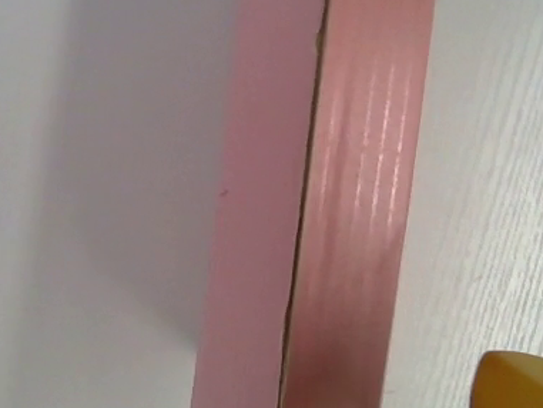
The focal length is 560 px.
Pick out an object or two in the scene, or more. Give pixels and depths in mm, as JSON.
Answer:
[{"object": "box", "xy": [344, 227], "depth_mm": 102}]

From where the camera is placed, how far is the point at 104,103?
0.734 feet

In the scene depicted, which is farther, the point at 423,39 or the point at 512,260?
the point at 512,260

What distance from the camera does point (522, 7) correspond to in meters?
0.221

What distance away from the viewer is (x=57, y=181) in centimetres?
22.3

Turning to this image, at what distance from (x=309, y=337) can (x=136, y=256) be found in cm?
13.9

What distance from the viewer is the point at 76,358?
0.736 feet

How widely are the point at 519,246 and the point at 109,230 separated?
159mm

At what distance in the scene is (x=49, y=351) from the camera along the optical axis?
0.735 ft

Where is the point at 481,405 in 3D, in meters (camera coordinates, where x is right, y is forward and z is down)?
(0.034, 0.099, 0.033)

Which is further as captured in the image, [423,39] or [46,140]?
[46,140]

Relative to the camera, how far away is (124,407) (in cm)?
22.5

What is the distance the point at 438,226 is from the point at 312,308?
0.442ft

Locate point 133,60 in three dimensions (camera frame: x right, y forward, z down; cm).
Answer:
(-5.7, 22.4, -5.9)

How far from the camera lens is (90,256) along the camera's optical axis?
0.735 ft

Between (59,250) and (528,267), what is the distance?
0.599 feet

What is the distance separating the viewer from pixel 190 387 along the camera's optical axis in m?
0.225
